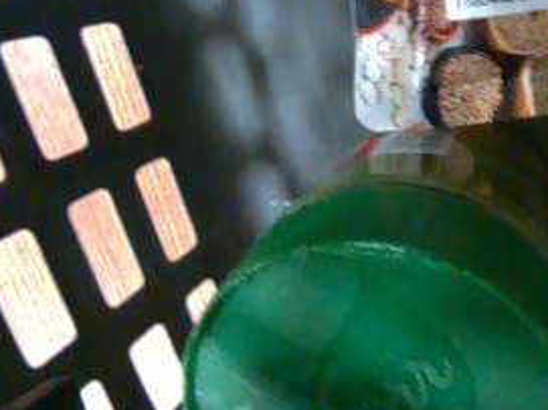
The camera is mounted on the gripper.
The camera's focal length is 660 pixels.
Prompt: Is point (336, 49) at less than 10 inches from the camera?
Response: Yes.

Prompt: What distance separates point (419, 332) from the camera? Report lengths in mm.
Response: 98 millimetres.

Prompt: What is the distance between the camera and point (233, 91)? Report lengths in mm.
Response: 182 millimetres.

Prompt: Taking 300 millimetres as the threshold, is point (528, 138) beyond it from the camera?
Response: No.

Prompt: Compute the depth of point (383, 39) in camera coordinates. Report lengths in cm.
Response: 13.4 centimetres.

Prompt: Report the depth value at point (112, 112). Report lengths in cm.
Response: 16.3 centimetres.

